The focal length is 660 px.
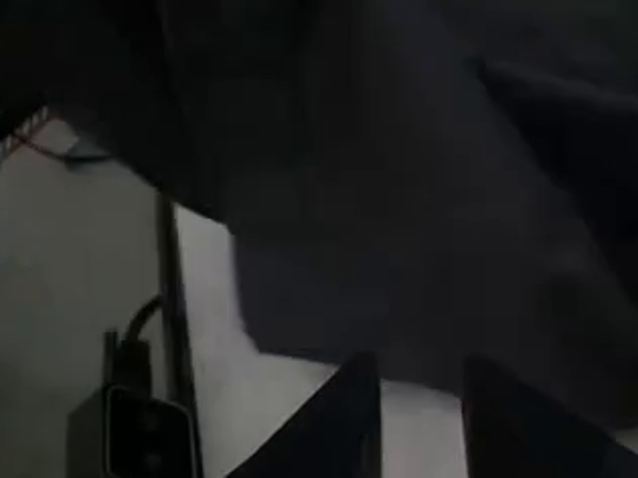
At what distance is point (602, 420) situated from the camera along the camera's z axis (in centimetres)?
19.2

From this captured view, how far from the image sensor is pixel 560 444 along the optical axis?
0.07m

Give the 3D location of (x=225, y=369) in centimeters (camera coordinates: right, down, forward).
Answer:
(-4.2, 6.0, 30.4)

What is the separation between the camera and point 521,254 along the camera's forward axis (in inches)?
8.01

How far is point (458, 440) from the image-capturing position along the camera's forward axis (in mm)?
219

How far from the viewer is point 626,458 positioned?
0.211 ft

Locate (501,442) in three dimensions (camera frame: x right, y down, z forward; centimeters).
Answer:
(2.2, 2.5, 7.7)

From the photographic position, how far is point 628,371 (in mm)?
187

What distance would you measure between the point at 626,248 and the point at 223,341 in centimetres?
18.6

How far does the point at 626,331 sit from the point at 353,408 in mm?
138

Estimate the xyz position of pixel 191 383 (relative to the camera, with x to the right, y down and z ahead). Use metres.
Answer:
(-0.060, 0.069, 0.312)

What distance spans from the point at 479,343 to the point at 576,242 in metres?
0.04

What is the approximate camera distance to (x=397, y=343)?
23.3cm

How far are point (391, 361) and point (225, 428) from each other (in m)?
0.09

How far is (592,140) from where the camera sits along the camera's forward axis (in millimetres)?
208

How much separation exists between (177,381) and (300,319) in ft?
0.31

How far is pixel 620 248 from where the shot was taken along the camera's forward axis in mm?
204
